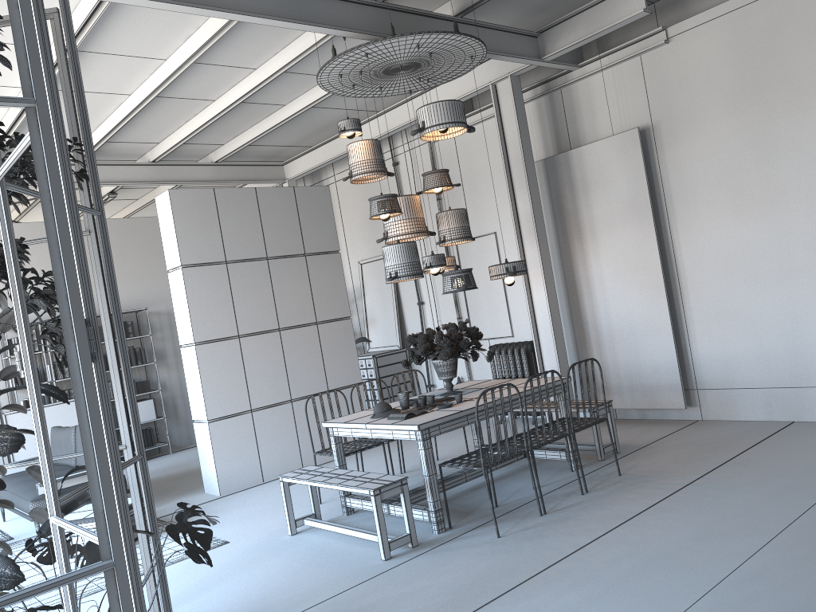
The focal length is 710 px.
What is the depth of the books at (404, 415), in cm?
541.1
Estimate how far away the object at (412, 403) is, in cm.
600.2
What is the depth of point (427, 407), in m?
5.610
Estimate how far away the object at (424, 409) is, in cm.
571.0
